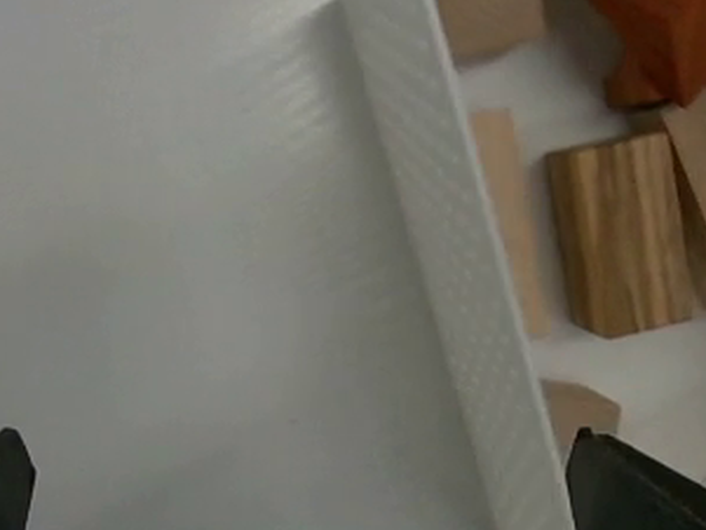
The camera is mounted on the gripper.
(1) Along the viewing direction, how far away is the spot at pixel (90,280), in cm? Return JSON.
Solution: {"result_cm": 29.2}
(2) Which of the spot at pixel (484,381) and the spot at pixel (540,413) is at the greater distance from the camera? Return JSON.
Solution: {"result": "spot at pixel (484,381)"}
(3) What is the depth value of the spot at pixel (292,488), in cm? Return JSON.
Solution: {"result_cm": 30.7}
